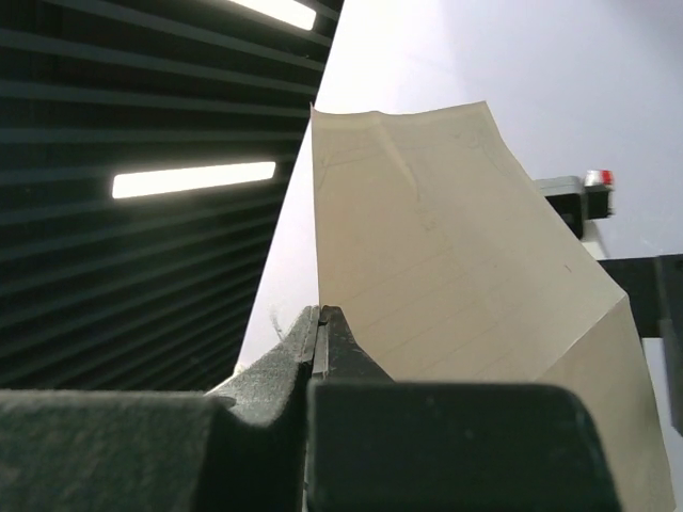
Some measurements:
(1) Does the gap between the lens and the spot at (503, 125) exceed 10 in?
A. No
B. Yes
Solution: B.
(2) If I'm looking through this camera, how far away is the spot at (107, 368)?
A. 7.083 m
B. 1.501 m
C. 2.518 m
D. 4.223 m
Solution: C.
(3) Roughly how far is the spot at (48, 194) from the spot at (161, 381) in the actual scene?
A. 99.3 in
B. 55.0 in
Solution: B.
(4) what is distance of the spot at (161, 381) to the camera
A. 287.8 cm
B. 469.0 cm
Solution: A.
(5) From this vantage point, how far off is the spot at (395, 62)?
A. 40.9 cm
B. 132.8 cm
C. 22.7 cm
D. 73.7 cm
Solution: D.
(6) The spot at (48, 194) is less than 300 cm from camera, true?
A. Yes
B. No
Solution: A.
